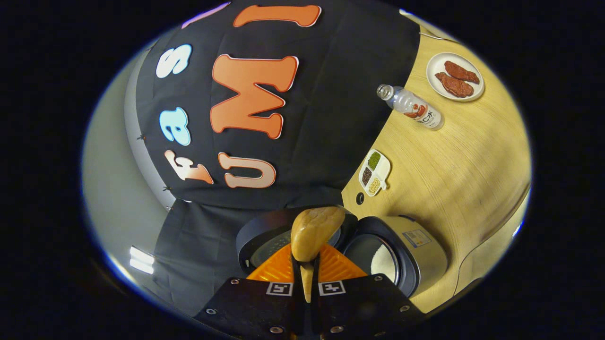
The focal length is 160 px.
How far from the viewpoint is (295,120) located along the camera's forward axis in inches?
20.33

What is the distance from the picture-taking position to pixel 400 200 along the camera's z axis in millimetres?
373

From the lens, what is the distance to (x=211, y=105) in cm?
44.1

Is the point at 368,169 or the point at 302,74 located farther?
the point at 368,169

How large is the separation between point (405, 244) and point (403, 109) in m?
0.272

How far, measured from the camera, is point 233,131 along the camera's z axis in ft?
1.742

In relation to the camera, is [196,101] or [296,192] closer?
[196,101]

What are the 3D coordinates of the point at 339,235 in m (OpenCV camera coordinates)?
(0.071, 0.144, 0.281)

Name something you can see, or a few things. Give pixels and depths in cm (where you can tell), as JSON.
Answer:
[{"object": "tabletop", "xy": [453, 165]}, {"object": "light-brown wooden spoon", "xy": [315, 227], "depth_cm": 9.7}, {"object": "rice cooker", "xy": [401, 252], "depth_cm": 15.6}, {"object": "small clear plastic bottle", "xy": [413, 107]}]

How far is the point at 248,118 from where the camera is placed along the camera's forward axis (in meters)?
0.496

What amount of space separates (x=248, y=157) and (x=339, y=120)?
16.25 inches

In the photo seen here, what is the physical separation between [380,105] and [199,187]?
107.2cm

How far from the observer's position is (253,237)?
0.172 meters

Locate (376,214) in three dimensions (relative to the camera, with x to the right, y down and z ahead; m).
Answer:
(0.255, 0.163, 0.473)

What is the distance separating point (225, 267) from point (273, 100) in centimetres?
106.9

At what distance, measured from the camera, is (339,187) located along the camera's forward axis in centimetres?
79.4

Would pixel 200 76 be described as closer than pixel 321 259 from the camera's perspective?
No

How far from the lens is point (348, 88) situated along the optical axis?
42.1 centimetres
